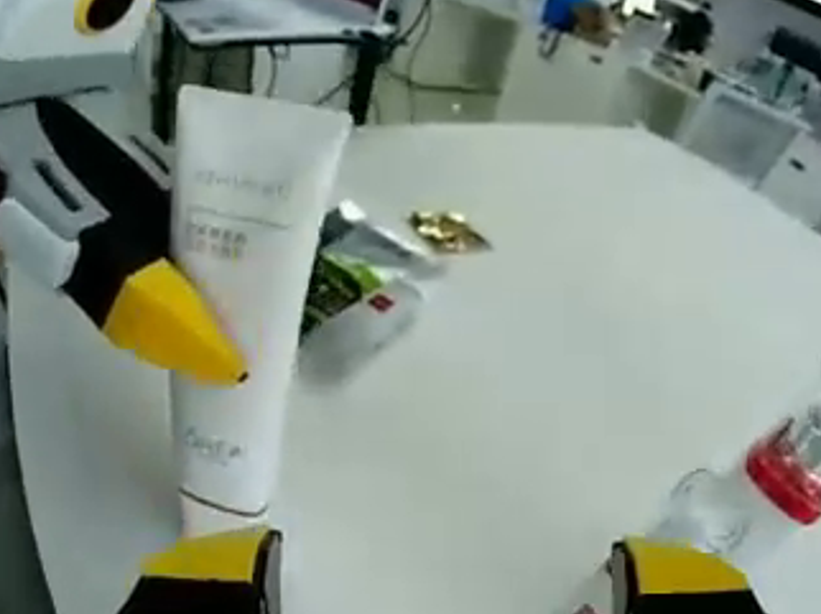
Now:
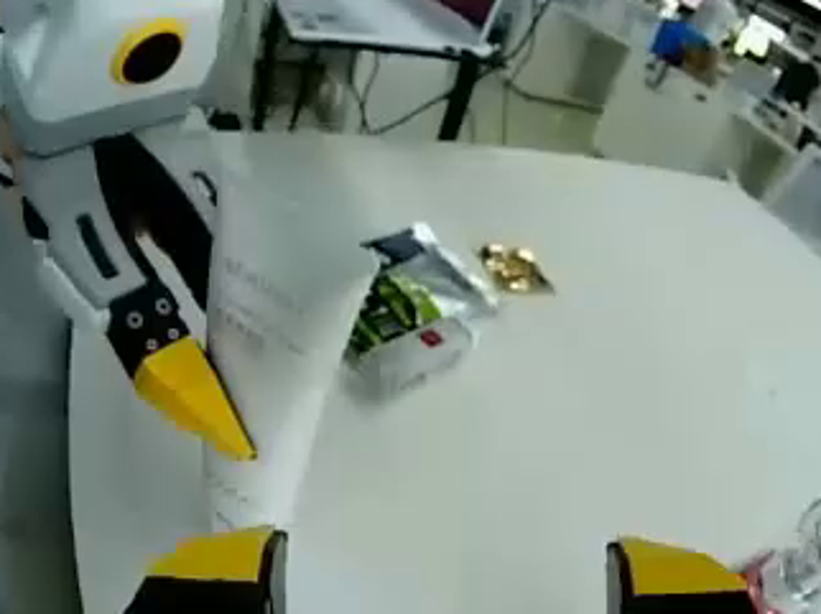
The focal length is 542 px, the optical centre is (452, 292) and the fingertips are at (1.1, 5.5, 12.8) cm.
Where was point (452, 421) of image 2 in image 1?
[415, 388]
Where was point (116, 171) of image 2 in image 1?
[65, 130]
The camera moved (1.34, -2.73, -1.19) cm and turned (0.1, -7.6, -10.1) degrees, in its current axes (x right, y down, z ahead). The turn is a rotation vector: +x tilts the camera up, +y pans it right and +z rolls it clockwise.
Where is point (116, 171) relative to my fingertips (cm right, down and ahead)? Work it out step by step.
Same point in image 1: (65, 130)
Lens distortion: too large to triangulate
Estimated depth ~ 17.1 cm
Right of the camera ~ -12.6 cm
Down from the camera ~ -4.5 cm
From the fingertips = (right, down, depth) - fingertips = (-12.6, -4.5, 17.1) - (1.1, 5.5, 12.8) = (-13.7, -10.0, 4.3) cm
Between the fingers? no
